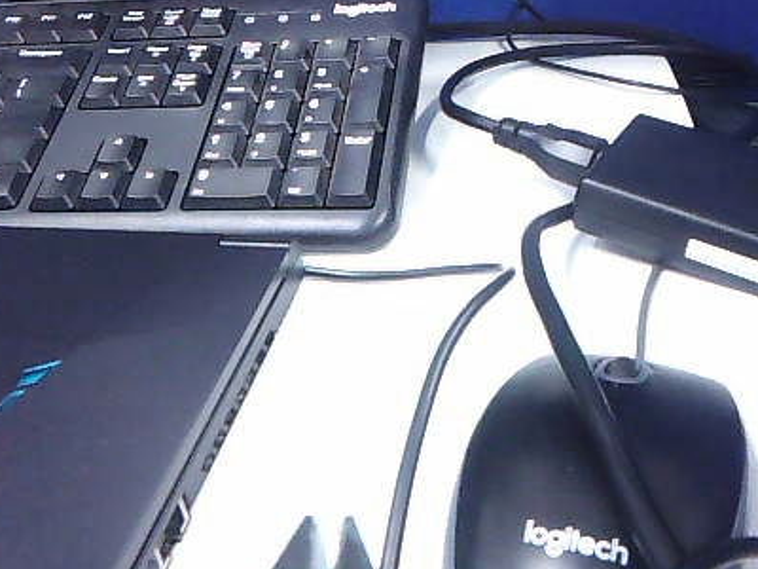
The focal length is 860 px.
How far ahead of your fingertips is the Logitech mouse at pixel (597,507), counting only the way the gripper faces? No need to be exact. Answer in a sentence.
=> Counting only the direction the gripper points, the Logitech mouse at pixel (597,507) is ahead of the jaw tips by 2 inches.
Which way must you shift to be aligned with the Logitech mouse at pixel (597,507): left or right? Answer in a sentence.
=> To bring the tool in line with the Logitech mouse at pixel (597,507), nudge it right.
